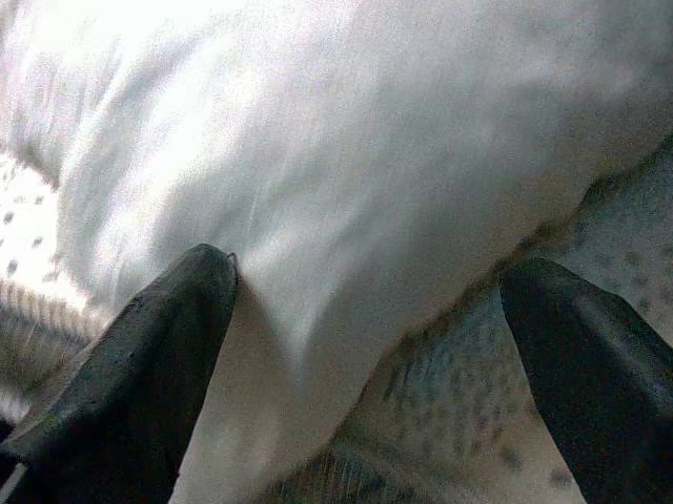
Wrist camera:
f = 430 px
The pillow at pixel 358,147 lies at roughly 3.7 inches from the camera.
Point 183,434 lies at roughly 3.0 inches from the camera.
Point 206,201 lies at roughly 3.9 inches from the camera.
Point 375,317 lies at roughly 4.1 inches from the camera.
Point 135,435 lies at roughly 2.4 inches from the camera.
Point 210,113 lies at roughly 4.1 inches from the camera.
